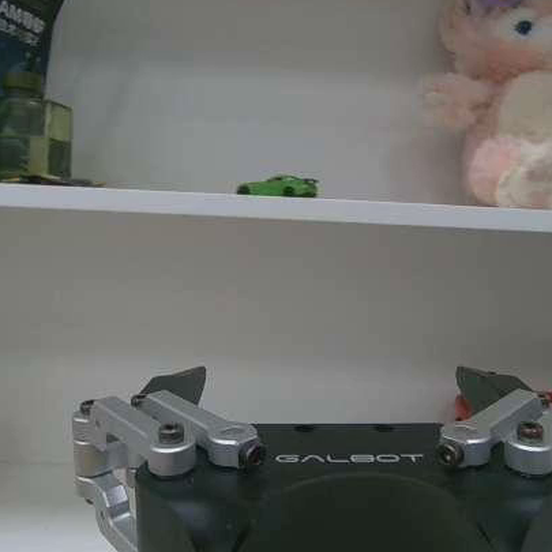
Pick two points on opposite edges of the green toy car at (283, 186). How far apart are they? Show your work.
True size ≈ 7.8 cm
Edges: (239, 186), (316, 186)
Size in the image = 316 - 239 = 77 px
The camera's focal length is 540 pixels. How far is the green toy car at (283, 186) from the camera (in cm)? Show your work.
Distance = focal length · true size / size in the image = 540 · 7.8 / 77 = 54.7 cm
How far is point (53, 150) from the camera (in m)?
0.538
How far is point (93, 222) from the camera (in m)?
0.668
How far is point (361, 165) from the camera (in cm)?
67.4
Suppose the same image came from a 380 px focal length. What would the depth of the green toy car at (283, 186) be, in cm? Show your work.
Distance = focal length · true size / size in the image = 380 · 7.8 / 77 = 38.5 cm
